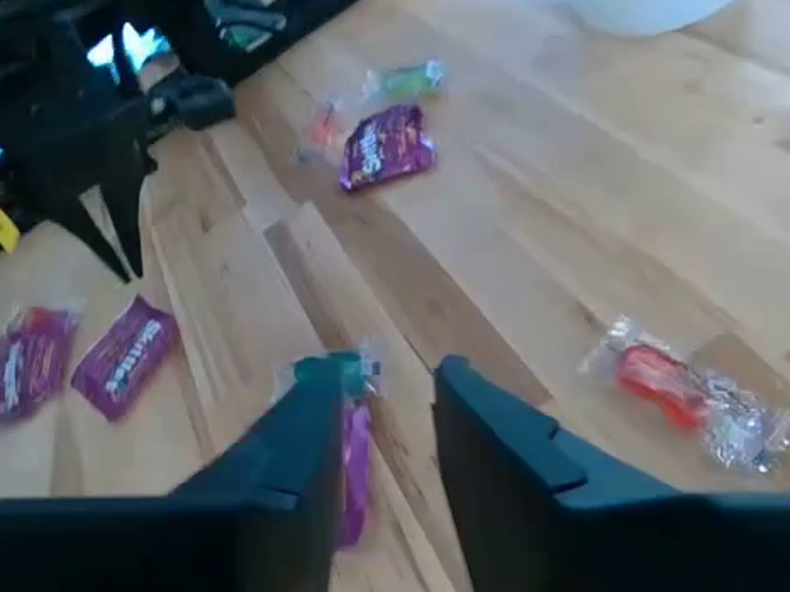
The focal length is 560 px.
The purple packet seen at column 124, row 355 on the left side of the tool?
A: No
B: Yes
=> B
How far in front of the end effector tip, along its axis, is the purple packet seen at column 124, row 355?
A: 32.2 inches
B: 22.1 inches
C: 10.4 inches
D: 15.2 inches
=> C
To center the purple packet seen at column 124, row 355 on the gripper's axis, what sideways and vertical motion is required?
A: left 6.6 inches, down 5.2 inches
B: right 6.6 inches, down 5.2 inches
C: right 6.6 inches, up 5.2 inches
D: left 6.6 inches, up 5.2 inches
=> A
